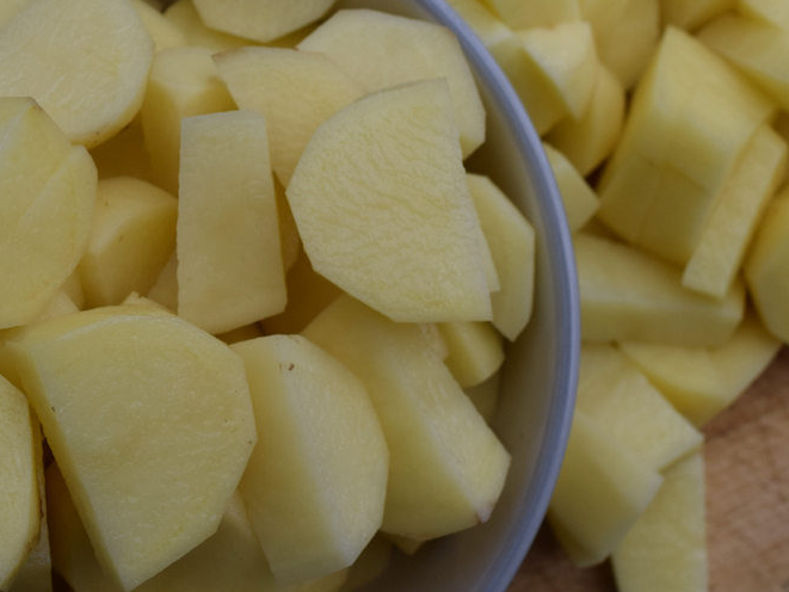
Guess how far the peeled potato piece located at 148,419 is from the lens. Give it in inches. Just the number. 10.6
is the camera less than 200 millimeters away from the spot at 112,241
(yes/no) No
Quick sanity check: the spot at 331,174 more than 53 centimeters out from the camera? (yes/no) No
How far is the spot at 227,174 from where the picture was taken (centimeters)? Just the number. 28.4
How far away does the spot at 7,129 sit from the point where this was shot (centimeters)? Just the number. 26.5
